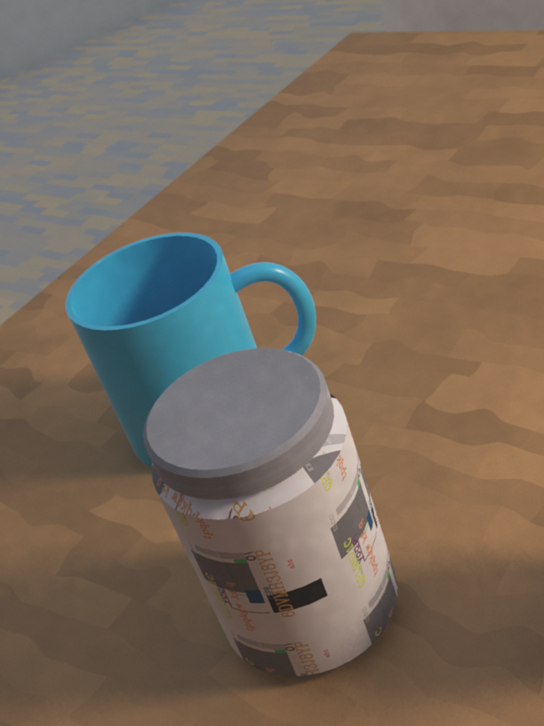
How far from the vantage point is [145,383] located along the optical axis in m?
0.530

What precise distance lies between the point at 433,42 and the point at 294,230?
0.976 feet

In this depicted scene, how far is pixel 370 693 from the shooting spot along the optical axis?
0.426 meters

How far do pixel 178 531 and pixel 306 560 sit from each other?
51 millimetres

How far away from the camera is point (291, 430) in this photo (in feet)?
1.239

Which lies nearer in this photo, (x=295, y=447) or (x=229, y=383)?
(x=295, y=447)

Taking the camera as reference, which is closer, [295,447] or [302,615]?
[295,447]

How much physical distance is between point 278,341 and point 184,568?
0.175 m

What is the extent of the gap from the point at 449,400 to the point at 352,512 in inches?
6.41

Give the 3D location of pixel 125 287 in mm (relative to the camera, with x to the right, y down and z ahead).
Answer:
(-81, -42, 584)

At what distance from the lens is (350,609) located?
16.53 inches

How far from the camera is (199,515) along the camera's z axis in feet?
1.264

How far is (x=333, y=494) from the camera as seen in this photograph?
0.392m

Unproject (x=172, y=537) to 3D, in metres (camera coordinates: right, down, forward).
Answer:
(-0.050, 0.087, 0.529)

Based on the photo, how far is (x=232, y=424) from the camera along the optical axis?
0.390m

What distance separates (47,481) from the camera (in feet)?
1.944

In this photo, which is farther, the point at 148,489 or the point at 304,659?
the point at 148,489

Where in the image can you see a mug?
[174,333]
